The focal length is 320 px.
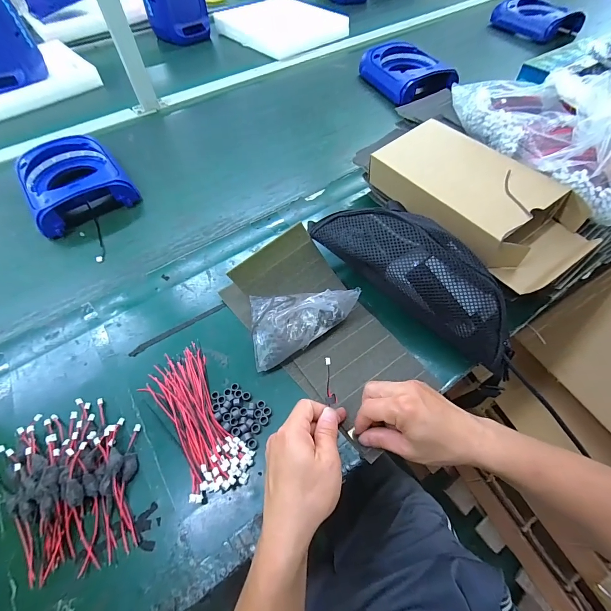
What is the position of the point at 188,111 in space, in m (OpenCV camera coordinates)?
(-0.292, -0.483, 0.800)

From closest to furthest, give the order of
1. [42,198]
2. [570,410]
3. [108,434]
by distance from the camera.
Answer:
[108,434], [42,198], [570,410]

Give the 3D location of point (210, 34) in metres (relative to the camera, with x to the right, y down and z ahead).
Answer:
(-0.297, -0.851, 1.007)

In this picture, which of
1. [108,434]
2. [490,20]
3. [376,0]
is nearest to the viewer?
[108,434]

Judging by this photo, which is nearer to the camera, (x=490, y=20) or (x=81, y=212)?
(x=81, y=212)

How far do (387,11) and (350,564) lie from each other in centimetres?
152.2

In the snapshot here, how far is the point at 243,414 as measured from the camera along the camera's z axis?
36.3cm

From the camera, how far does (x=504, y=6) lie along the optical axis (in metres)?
0.93

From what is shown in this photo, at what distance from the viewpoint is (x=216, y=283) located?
0.48 metres

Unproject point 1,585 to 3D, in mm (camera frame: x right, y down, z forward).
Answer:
(-275, 254, 291)

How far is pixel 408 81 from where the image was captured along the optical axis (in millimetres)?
722

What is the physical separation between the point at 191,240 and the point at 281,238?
0.20m

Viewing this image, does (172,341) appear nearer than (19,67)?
Yes

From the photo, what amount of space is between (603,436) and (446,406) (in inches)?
24.22

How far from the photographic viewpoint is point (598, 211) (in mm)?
398

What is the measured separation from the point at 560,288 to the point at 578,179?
0.435ft

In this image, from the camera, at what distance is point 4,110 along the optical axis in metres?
0.77

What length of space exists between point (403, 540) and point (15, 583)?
0.41m

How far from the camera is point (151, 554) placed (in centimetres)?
30.0

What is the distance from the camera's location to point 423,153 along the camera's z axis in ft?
1.53

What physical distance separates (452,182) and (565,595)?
834 mm

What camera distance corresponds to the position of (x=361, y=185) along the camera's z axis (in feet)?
1.92

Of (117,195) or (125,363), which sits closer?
(125,363)
